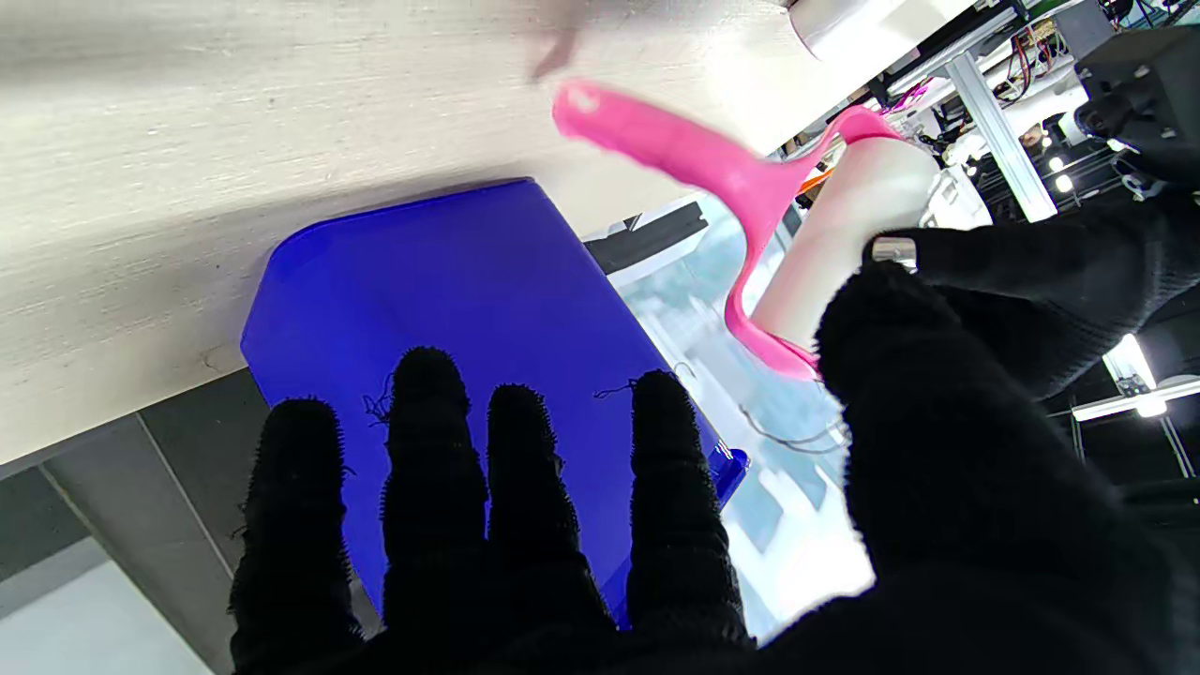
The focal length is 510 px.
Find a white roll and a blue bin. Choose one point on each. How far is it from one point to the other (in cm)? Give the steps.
White roll: at (873, 200), depth ≈ 22.7 cm
Blue bin: at (460, 273), depth ≈ 27.1 cm
Gap across the image ≈ 19.6 cm
Depth gap = 27.1 − 22.7 = 4.4 cm
Straight-line distance = √(gap across the image² + depth gap²) = √(19.6² + 4.4²) = 20.1 cm
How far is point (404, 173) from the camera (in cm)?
25.8
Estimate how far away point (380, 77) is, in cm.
18.3
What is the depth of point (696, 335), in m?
0.840
